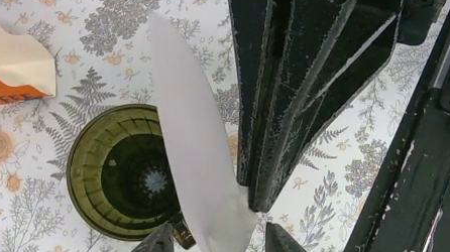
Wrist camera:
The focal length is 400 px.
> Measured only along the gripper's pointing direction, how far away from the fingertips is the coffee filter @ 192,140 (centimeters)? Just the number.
1.9
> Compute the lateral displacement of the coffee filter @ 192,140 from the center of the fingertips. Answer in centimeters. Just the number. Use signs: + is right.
-0.9
